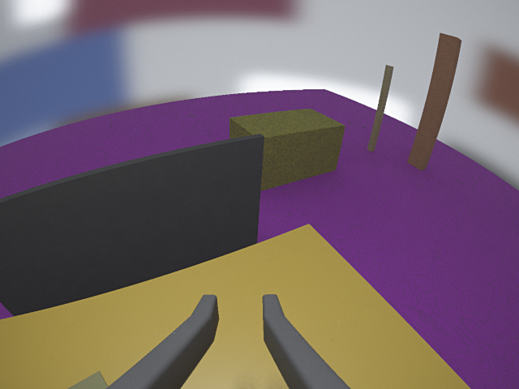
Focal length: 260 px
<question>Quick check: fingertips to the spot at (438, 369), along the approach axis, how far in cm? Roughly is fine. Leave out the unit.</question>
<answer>12</answer>
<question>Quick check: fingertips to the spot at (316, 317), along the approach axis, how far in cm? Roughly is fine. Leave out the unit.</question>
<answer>22</answer>
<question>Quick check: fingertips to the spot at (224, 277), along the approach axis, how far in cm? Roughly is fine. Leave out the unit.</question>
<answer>29</answer>
